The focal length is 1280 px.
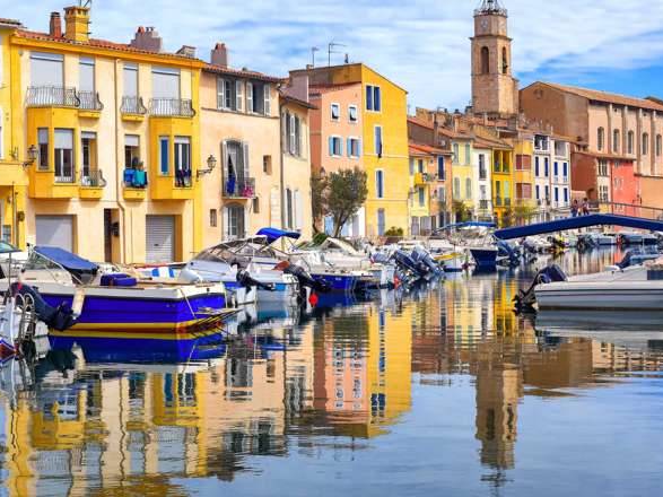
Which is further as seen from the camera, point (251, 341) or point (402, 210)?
point (402, 210)

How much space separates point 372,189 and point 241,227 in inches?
908

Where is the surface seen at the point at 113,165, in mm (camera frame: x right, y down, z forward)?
(-7923, -3017, 46628)

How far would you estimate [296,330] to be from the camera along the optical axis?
31.4 metres

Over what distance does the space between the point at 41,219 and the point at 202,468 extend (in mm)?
31417

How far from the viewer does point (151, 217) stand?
4866 centimetres

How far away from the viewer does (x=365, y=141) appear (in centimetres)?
7456

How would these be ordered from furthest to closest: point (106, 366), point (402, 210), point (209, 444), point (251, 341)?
point (402, 210)
point (251, 341)
point (106, 366)
point (209, 444)

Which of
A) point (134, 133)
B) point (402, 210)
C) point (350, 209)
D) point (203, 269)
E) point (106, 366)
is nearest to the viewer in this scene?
point (106, 366)

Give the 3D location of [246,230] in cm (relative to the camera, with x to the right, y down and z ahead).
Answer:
(-356, -74, 5388)

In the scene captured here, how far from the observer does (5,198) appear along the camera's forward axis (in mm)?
42286

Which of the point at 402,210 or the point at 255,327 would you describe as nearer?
the point at 255,327

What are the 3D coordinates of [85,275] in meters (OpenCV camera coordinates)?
(-5.76, 0.62, 29.99)

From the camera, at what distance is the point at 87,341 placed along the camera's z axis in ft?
89.7

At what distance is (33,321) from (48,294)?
8.94 feet

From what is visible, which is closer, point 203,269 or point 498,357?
point 498,357

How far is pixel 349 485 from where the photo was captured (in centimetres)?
1333

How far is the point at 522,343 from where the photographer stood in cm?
2748

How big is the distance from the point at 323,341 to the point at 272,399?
9.36 meters

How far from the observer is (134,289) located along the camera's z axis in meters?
28.0

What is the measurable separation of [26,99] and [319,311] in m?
13.2

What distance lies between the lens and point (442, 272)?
62.8 meters

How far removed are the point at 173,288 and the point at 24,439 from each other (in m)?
12.3
